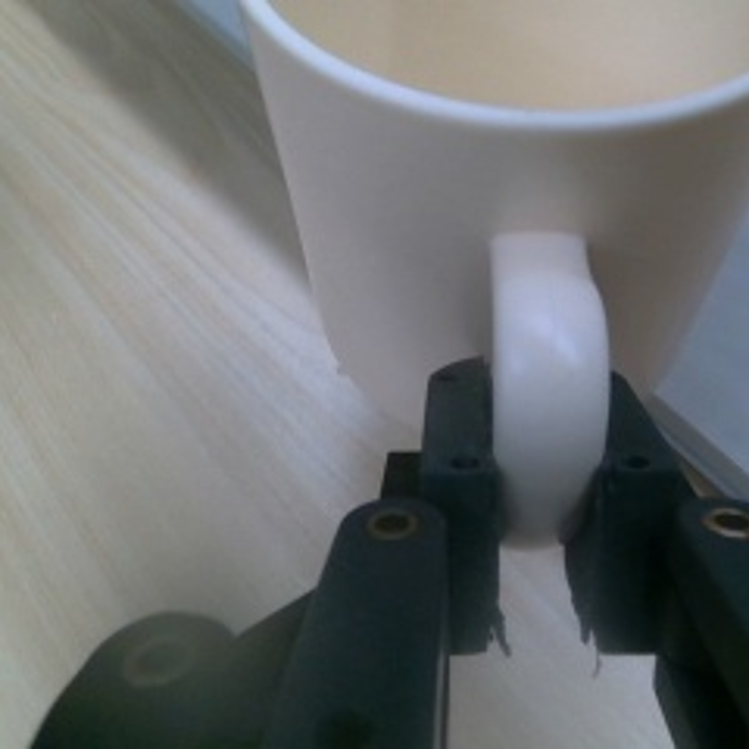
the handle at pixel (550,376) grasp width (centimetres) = 1.2
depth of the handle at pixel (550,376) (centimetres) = 7.2
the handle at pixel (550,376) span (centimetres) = 3.7
